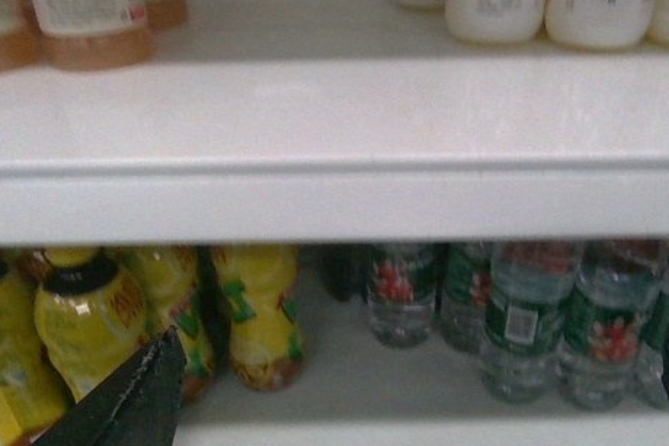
teleop check: sideways distance from claw to the bottle seen at column 617, row 284? (in cm) Round it.

right 18 cm

how far till the fingertips are even with the bottle seen at column 617, row 284
(in cm) Round it.

27 cm

